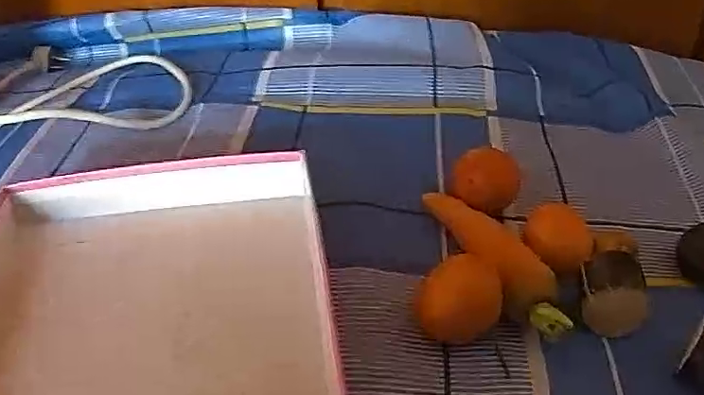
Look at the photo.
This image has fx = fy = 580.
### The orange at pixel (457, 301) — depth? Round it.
25 centimeters

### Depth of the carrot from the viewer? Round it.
26 centimeters

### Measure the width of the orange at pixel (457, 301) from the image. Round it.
4 centimeters

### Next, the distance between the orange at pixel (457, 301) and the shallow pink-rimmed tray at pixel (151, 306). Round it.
15 centimeters

